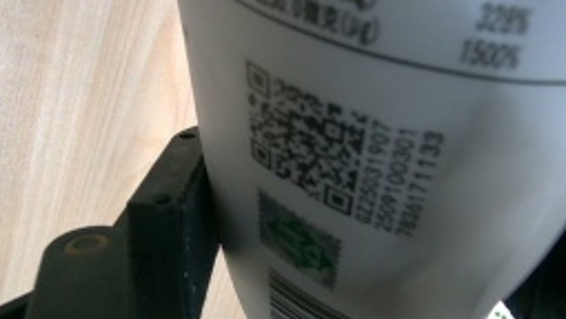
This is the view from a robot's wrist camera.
**Question:** Is the surface at (58, 269) nearer than 0.03 m to the camera or not? True or false?
**Answer:** false

**Question:** Where along the depth axis is the surface at (478, 191), counting from the camera? In metres, please. Answer in a sentence.
**Answer:** Along the camera's viewing axis, the surface at (478, 191) is 0.057 m out.

**Question:** Is the surface at (85, 191) located more distant from the camera compared to the packet seen at (382, 29)? True or false?
**Answer:** true

